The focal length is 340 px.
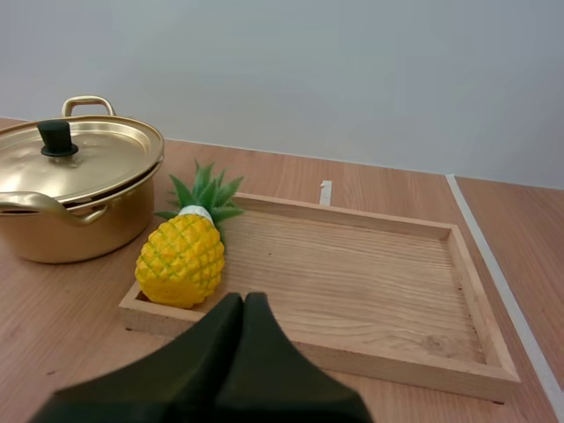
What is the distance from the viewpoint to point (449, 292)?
0.924ft

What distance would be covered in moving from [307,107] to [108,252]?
290 millimetres

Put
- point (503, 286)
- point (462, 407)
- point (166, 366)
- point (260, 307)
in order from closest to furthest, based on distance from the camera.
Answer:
point (166, 366) → point (260, 307) → point (462, 407) → point (503, 286)

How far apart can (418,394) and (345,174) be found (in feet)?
0.938

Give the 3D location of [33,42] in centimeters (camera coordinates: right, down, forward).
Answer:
(-33.2, -22.9, 44.9)

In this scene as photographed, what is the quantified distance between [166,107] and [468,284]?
423 millimetres

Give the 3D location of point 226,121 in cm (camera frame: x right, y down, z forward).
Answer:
(-7.9, -13.0, 47.1)

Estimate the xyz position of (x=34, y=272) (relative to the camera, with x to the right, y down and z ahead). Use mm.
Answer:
(-208, 48, 282)

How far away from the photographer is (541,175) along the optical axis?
17.50 inches

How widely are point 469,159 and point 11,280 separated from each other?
1.681ft

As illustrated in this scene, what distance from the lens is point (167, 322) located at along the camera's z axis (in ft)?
0.764

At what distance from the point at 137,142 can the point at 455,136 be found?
1.237ft

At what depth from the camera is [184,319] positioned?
228mm

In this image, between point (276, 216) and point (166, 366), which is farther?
point (276, 216)

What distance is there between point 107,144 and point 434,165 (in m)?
0.395

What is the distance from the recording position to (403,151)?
17.94 inches

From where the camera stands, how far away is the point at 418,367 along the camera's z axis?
0.697ft

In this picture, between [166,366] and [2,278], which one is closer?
[166,366]

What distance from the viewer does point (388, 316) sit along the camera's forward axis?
25.8cm

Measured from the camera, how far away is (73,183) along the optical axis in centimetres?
26.3

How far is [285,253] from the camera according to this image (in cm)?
30.8

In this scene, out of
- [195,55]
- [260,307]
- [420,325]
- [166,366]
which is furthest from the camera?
[195,55]

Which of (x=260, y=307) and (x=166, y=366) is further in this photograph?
(x=260, y=307)
